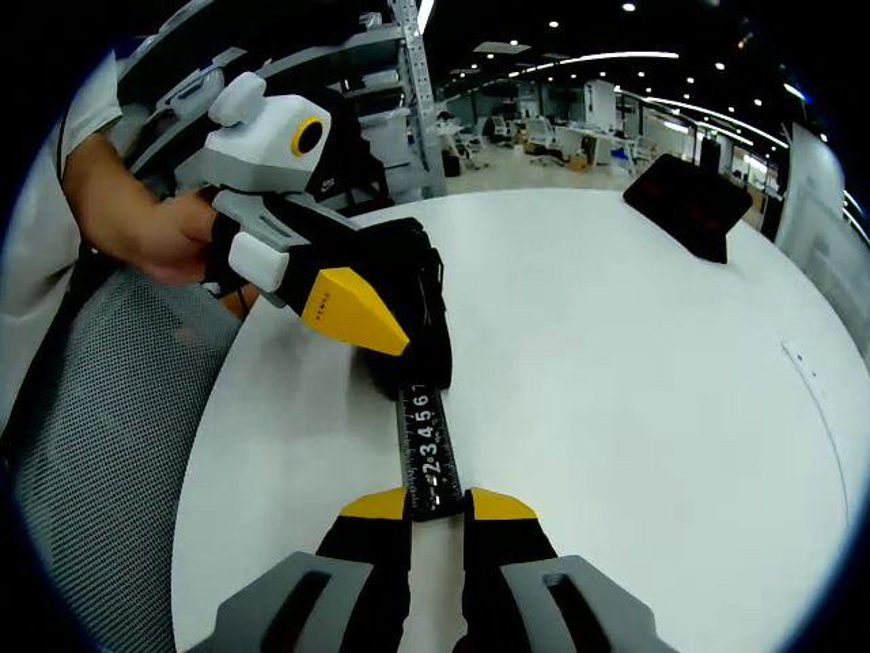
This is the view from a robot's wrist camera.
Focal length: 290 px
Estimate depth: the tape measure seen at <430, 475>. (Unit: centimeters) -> About 11.6 centimeters
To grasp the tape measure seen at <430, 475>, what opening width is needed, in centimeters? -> About 2.4 centimeters
